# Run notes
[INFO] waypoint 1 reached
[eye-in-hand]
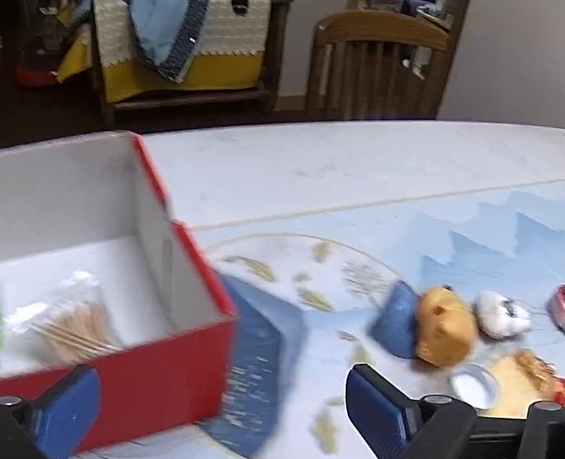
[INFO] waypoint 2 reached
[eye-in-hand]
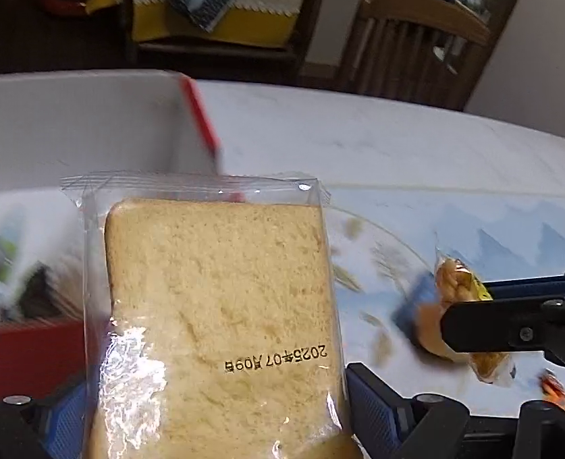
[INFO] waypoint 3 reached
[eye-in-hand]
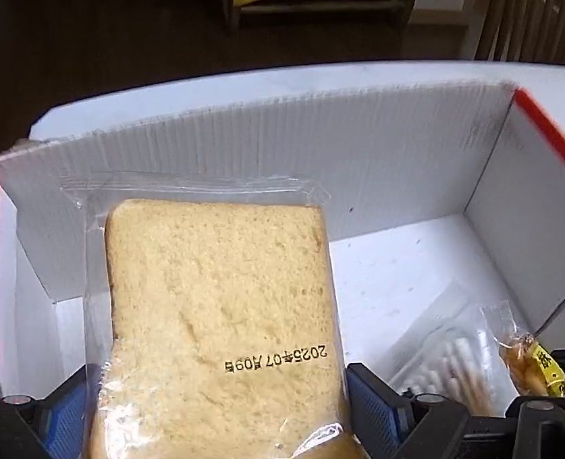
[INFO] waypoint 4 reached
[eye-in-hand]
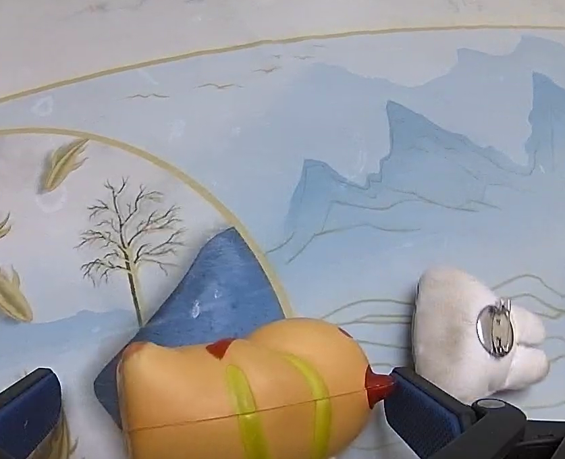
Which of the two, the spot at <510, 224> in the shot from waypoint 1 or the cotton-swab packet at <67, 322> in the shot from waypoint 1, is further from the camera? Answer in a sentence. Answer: Comparing how far the spot at <510, 224> in the shot from waypoint 1 and the cotton-swab packet at <67, 322> in the shot from waypoint 1 are from the camera, the farther is the spot at <510, 224> in the shot from waypoint 1.
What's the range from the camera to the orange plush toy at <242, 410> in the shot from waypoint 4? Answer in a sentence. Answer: The distance between the lens and the orange plush toy at <242, 410> in the shot from waypoint 4 is 11.3 centimeters.
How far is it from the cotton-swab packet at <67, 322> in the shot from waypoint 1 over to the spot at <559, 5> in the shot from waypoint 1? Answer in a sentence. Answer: A straight line from the cotton-swab packet at <67, 322> in the shot from waypoint 1 to the spot at <559, 5> in the shot from waypoint 1 would be 119.4 centimeters long.
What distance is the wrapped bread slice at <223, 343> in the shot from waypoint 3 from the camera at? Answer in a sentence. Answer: The camera depth at the wrapped bread slice at <223, 343> in the shot from waypoint 3 is 14.1 centimeters.
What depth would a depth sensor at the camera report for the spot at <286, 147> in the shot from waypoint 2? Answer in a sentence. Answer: Looking through the camera, the spot at <286, 147> in the shot from waypoint 2 is about 54.0 centimeters away.
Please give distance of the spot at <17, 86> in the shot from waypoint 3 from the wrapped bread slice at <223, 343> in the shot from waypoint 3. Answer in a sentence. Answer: A straight line from the spot at <17, 86> in the shot from waypoint 3 to the wrapped bread slice at <223, 343> in the shot from waypoint 3 would be 184.7 centimeters long.
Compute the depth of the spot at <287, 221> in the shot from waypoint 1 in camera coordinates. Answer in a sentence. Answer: The camera sees the spot at <287, 221> in the shot from waypoint 1 at a depth of 52.0 centimeters.
